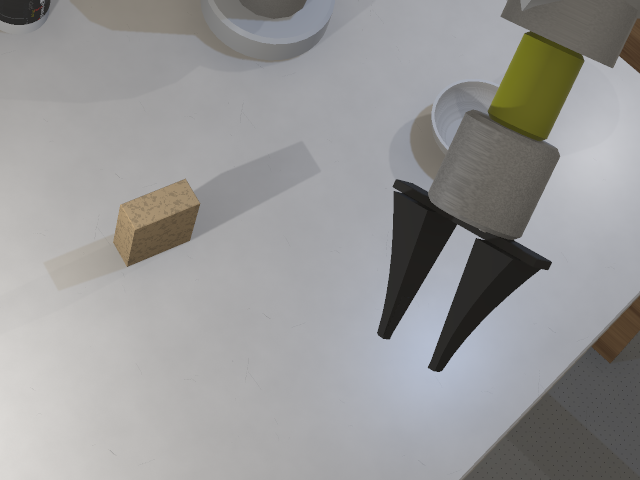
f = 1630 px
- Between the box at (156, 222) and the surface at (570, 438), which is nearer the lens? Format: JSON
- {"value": "box at (156, 222)"}
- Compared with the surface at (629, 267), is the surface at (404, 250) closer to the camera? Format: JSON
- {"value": true}
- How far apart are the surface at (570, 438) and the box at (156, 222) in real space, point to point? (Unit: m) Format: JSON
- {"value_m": 1.08}
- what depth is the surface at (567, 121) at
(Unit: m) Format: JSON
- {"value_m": 1.60}
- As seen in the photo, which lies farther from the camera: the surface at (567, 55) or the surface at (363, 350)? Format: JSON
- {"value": "surface at (363, 350)"}
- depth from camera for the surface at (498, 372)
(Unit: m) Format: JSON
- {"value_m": 1.46}
